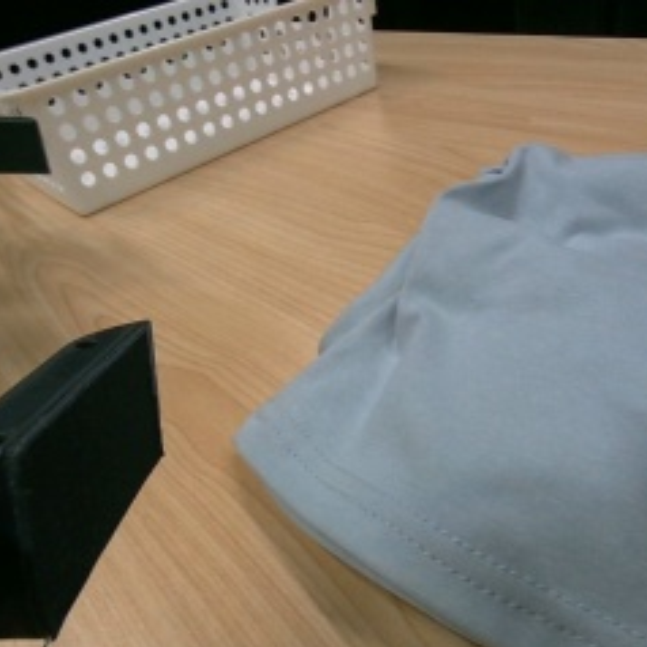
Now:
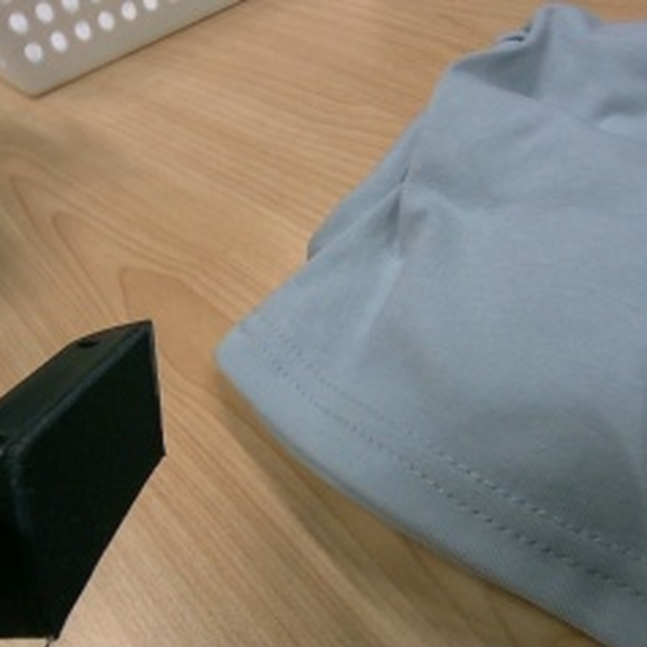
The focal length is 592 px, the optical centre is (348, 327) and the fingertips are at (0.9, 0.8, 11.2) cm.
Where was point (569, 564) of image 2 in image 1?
[539, 621]
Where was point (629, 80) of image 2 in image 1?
[592, 205]
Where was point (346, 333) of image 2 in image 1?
[349, 418]
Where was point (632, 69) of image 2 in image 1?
[594, 196]
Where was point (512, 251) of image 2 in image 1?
[490, 347]
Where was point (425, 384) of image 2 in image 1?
[414, 461]
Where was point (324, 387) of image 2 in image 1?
[328, 465]
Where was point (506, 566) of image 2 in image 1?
[484, 623]
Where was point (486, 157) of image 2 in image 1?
[470, 269]
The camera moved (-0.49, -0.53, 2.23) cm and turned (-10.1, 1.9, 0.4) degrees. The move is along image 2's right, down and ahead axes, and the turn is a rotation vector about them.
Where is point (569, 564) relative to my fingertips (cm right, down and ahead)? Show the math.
Match in image 1: (539, 621)
Lens distortion: small
Without the rotation = (539, 621) rotated by (10.1, -1.9, -0.4) degrees = (507, 497)
Shift in y = 497 - 564 = -67 px
Pixels from centre = 497 - 327 = 170 px
Depth = (focal length * move down - pixels from centre * move ahead) / shift = (592 * (-0.53) - 170 * 2.23) / (-67) = (-313.76 - 379.1) / (-67) = -692.86 / (-67) = 10.3 cm
Right of the camera = (x - centre x) * depth / focal length = (569 - 348) * 10.3 / 592 = 3.8 cm
Down from the camera = (y - centre y) * depth / focal length = (564 - 327) * 10.3 / 592 = 4.1 cm
Offset = (right, down, depth) - fingertips = (3.8, 4.1, 10.3) - (0.9, 0.8, 11.2) = (2.9, 3.3, -0.9) cm
Between the fingers? no
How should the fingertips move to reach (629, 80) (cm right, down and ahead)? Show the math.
Match in image 1: (592, 205)
Lens distortion: small
Without the rotation = (592, 205) rotated by (10.1, -1.9, -0.4) degrees = (581, 92)
Shift in x = 581 - 629 = -48 px
Pixels from centre = 581 - 348 = 233 px
Depth = (focal length * move right - pixels from centre * move ahead) / shift = (592 * (-0.49) - 233 * 2.23) / (-48) = (-290.08 - 519.59) / (-48) = -809.67 / (-48) = 16.9 cm
Right of the camera = (x - centre x) * depth / focal length = (629 - 348) * 16.9 / 592 = 8.0 cm
Down from the camera = (y - centre y) * depth / focal length = (80 - 327) * 16.9 / 592 = -7.1 cm
Offset = (right, down, depth) - fingertips = (8.0, -7.1, 16.9) - (0.9, 0.8, 11.2) = (7.1, -7.9, 5.7) cm
Between the fingers? no
